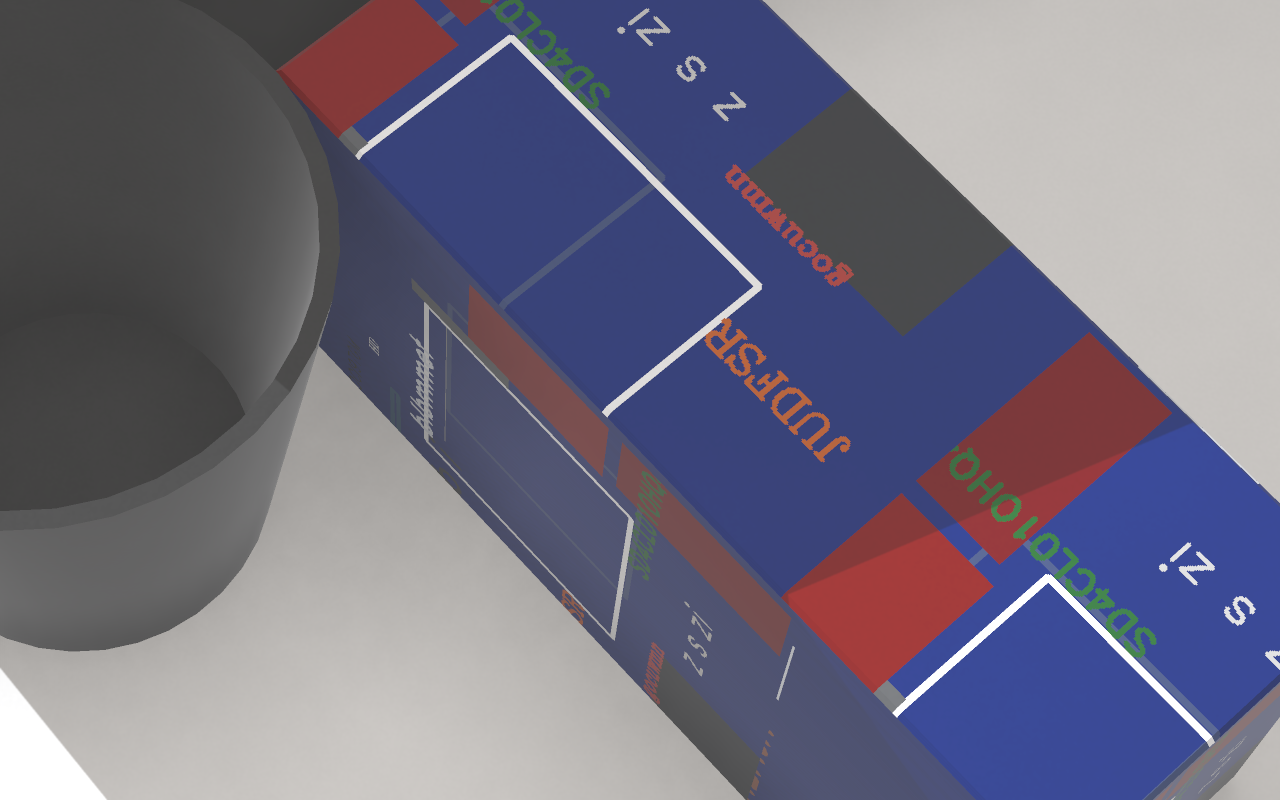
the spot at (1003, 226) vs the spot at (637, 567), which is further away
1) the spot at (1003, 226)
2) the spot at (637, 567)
1)
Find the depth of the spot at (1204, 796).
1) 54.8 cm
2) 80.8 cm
1)
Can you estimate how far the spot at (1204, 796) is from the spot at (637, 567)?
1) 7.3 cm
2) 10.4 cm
2)
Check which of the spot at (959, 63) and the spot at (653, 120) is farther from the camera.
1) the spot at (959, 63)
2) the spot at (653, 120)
1)
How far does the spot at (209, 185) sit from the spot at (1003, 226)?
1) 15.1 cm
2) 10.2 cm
1)
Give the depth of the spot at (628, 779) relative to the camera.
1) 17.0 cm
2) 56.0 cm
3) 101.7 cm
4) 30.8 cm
2)
